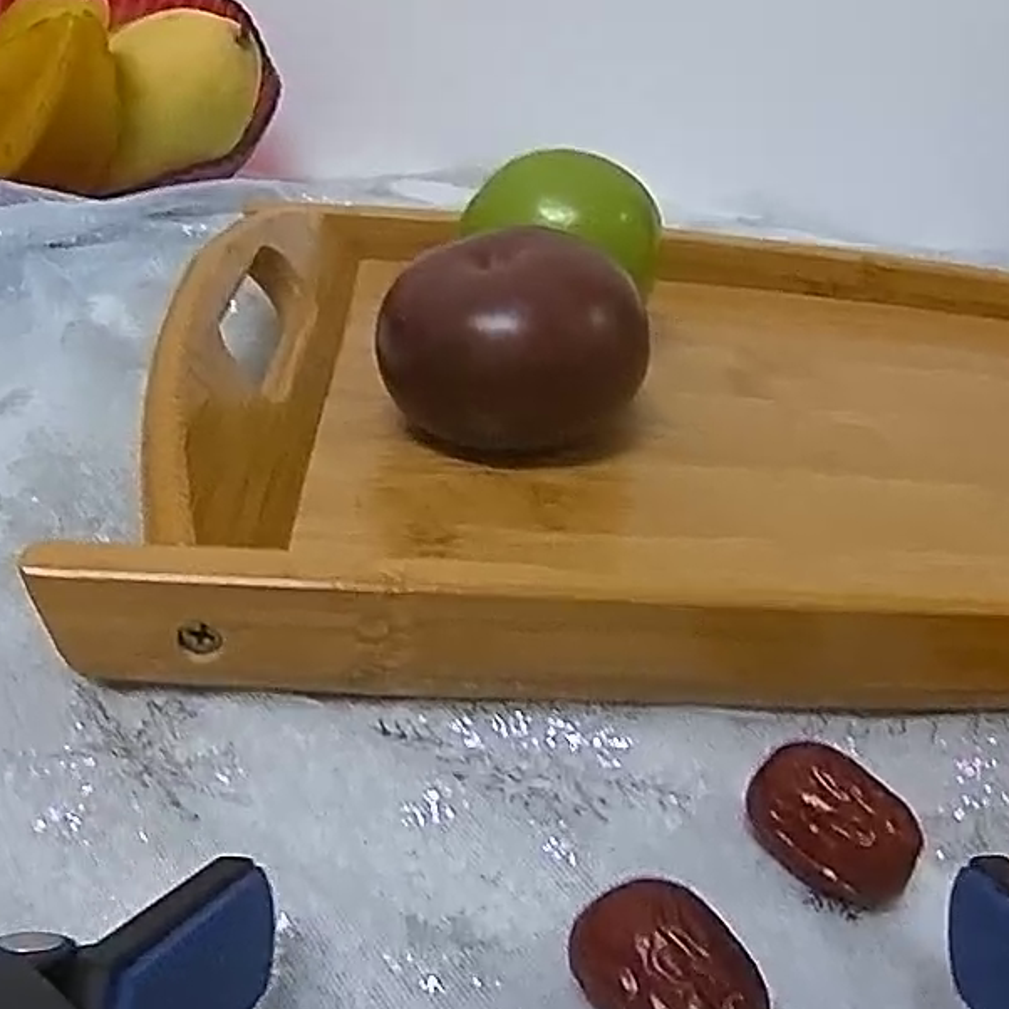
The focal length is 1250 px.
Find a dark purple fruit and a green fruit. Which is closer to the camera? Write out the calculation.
Dark purple fruit: at (512, 341), depth ≈ 27.7 cm
Green fruit: at (567, 188), depth ≈ 33.5 cm
Compare the depths: 27.7 < 33.5
Answer: dark purple fruit
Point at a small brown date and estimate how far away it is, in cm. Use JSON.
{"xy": [661, 967], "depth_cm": 16.2}
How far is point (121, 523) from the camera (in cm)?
25.9
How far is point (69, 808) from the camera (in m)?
0.187
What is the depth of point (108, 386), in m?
0.320
